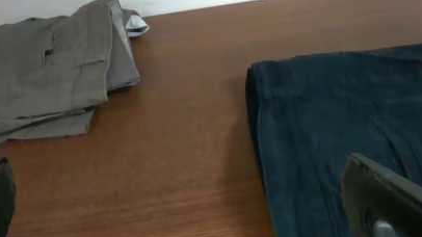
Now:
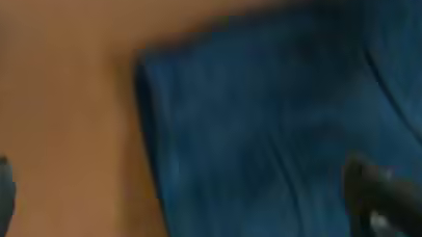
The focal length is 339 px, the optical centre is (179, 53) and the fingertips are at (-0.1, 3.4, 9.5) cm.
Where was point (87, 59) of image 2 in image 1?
[212, 81]
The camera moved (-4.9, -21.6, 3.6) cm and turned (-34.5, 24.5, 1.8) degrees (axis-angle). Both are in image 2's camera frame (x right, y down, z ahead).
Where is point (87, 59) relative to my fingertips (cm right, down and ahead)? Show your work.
In image 1: (212, 81)
Lens distortion: small
With the camera's turn undone = (212, 81) rotated by (34.5, -24.5, -1.8) degrees = (48, -149)
Parallax in y = -149 - 59 = -208 px
Pixels from centre = -149 - 53 = -202 px
Depth = (focal length × move down - pixels from centre × move ahead) / parallax = (339 × (-21.6) - (-202) × 3.6) / (-208) = (-7322.4 - (-727.2)) / (-208) = -6595.2 / (-208) = 31.7 cm
Right of the camera = (x - centre x) × depth / focal length = (87 - 179) × 31.7 / 339 = -8.6 cm
Down from the camera = (y - centre y) × depth / focal length = (59 - 53) × 31.7 / 339 = 0.6 cm
From the fingertips = (right, down, depth) - fingertips = (-8.6, 0.6, 31.7) - (-0.1, 3.4, 9.5) = (-8.5, -2.8, 22.2) cm
Between the fingers? no
